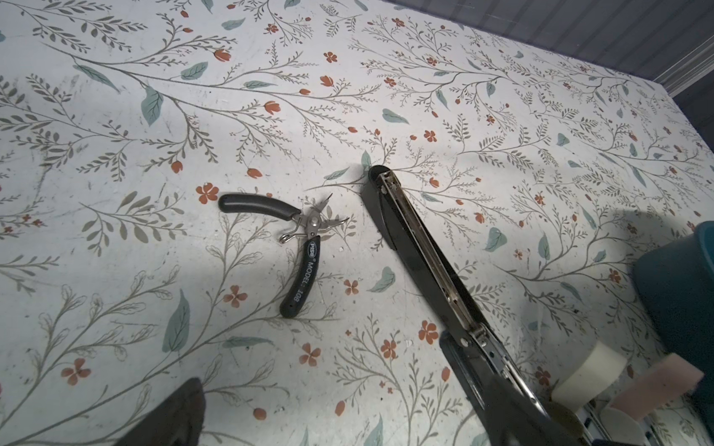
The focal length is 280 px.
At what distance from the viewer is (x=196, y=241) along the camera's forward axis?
0.195m

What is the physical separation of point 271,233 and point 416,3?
0.466m

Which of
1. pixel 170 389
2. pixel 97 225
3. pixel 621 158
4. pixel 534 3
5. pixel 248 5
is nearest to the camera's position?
pixel 170 389

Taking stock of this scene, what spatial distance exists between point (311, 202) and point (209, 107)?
123 mm

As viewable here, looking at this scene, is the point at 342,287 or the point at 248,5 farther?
the point at 248,5

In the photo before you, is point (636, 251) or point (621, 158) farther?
point (621, 158)

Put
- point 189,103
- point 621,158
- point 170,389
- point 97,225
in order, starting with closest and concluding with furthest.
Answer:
point 170,389, point 97,225, point 189,103, point 621,158

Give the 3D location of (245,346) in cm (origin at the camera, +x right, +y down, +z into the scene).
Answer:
(-7.2, 7.4, 17.7)

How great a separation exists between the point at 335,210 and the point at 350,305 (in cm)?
7.6

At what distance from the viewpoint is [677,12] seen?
542 millimetres

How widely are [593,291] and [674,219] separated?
0.759 feet

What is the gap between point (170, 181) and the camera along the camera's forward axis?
208 millimetres

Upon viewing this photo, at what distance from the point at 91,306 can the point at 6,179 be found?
10.2cm

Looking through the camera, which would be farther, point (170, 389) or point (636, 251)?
point (636, 251)

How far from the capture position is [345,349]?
196 mm

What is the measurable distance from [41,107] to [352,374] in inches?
11.43

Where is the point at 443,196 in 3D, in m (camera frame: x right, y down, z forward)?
(0.086, -0.024, 0.291)

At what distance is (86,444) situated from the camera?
0.135 meters

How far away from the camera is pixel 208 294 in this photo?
0.183 metres

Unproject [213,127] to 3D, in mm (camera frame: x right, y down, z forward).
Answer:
(-124, -77, 241)

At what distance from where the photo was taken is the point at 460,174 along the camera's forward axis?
31.3 centimetres

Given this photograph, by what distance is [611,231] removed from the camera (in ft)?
1.150

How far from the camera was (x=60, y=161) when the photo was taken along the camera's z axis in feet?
0.620
